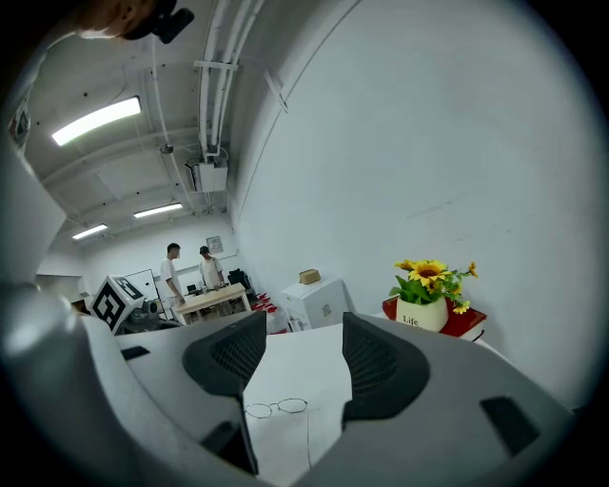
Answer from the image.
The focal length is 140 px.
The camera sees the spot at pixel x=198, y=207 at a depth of 3.79 m.
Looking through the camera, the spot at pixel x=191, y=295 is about 3.20 m away.
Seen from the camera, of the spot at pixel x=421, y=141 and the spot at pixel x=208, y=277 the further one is the spot at pixel x=208, y=277.
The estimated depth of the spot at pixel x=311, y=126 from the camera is 0.73 m.
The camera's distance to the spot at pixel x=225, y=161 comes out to 2.31 m.
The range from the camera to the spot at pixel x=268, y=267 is 2.06 m.
